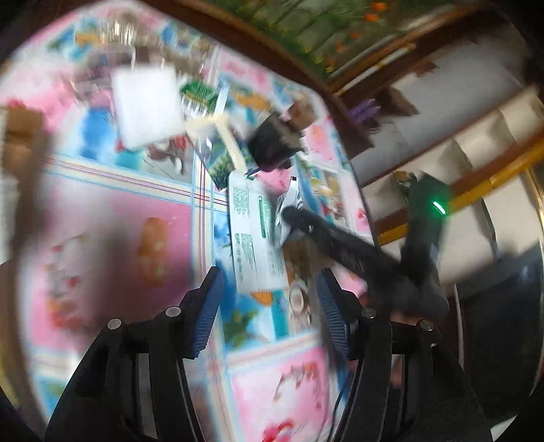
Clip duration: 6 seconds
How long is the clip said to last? The clip is said to last 6 seconds.
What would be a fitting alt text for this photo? A black gripper reaches over a colourful patterned cloth with small items scattered on it.
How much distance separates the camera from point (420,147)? 121.7 cm
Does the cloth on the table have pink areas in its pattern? Yes, it does
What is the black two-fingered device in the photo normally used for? Gripping and picking up objects
